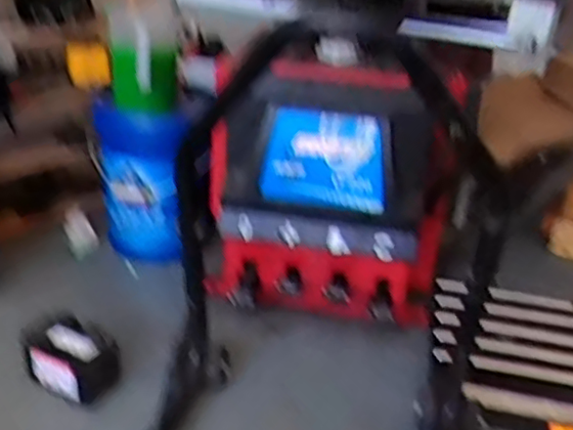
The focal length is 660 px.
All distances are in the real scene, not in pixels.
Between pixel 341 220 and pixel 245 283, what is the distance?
1.029ft

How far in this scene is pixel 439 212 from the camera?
4.698ft

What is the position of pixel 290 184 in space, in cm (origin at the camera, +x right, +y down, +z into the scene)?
(0.7, -5.9, 128.1)

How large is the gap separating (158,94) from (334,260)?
54.0cm

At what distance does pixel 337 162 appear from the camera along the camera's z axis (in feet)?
4.127

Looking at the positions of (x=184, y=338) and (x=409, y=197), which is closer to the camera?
(x=184, y=338)

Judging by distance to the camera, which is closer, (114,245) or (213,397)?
(213,397)

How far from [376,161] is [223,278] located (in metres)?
0.415

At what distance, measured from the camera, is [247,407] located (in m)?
1.139

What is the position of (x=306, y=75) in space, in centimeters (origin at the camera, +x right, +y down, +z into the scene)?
(4.0, -27.9, 131.4)

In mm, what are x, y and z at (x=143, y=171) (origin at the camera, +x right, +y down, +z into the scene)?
(-332, -101, 1524)

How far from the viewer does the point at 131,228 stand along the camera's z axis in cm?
156.6

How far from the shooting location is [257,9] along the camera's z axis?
109.4 centimetres

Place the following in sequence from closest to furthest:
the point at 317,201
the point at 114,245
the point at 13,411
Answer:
the point at 13,411 → the point at 317,201 → the point at 114,245

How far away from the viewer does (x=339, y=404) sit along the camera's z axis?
3.909ft

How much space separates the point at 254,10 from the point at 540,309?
892mm

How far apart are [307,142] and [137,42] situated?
438 millimetres

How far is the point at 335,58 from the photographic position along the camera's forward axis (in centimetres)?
135.7

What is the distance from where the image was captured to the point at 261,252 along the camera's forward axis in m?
1.420

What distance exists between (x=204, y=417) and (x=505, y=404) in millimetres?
529

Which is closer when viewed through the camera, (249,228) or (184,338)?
(184,338)

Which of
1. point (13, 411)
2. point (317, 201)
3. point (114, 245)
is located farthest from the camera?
point (114, 245)

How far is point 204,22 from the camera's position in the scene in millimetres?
2003
